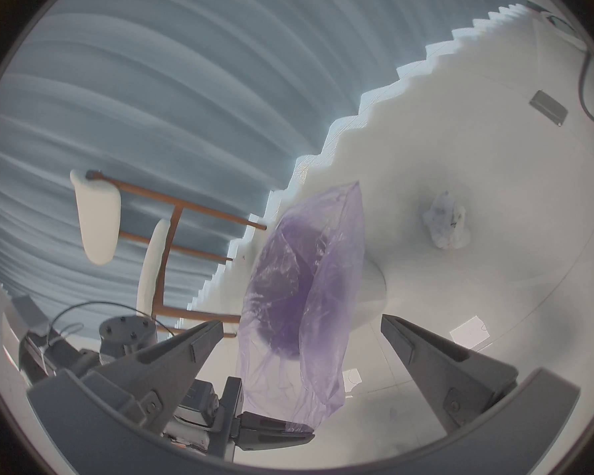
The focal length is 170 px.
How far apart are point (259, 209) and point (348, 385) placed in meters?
0.740

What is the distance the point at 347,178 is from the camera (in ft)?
1.804

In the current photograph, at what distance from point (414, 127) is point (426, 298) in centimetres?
49.3

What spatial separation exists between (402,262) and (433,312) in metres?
0.133

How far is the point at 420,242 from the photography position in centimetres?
34.3

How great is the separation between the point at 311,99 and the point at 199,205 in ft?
1.895

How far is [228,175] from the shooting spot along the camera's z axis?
25.49 inches

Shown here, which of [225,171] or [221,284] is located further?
[221,284]

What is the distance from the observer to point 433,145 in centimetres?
35.9

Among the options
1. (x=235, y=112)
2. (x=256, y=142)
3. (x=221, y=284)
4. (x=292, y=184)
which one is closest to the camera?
(x=235, y=112)

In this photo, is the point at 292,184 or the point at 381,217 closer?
the point at 381,217

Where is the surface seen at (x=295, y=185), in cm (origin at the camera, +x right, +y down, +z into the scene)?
(-0.7, -23.1, 74.6)

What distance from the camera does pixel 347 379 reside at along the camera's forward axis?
0.361m

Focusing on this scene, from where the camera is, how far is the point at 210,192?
0.620 m

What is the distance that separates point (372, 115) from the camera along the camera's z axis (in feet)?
1.762

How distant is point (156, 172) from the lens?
477 millimetres

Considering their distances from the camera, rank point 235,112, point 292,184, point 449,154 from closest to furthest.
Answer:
point 449,154 → point 235,112 → point 292,184

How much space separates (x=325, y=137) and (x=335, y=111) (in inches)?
4.29

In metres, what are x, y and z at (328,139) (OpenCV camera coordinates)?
(0.128, -0.413, 0.655)

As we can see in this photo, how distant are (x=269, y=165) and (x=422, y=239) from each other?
571 mm

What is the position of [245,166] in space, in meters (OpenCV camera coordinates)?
(-0.190, -0.259, 0.588)

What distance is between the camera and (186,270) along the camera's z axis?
0.933m
